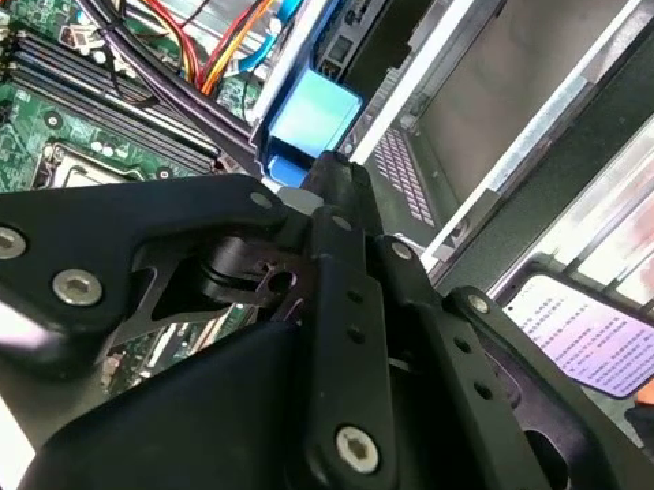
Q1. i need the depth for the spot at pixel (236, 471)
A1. 6.4 cm

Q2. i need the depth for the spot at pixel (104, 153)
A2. 33.0 cm

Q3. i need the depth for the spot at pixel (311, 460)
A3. 6.2 cm

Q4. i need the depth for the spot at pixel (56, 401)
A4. 6.8 cm

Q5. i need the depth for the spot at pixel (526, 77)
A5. 23.3 cm

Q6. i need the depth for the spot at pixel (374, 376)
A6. 7.9 cm

